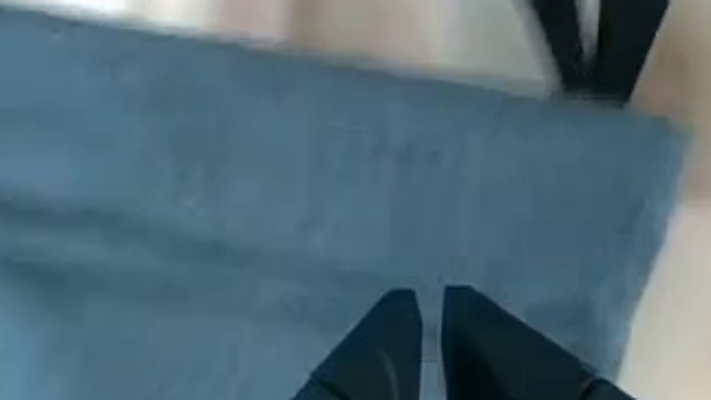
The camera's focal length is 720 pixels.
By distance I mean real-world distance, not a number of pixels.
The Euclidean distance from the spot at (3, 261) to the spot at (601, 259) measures 15 cm.
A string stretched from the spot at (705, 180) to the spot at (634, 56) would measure 4 cm.
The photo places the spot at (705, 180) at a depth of 16 cm.
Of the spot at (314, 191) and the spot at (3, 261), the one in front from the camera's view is the spot at (314, 191).
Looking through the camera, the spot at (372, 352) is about 8 cm away.
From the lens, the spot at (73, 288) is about 19 cm away.
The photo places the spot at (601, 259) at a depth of 15 cm.
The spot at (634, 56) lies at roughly 15 cm from the camera.
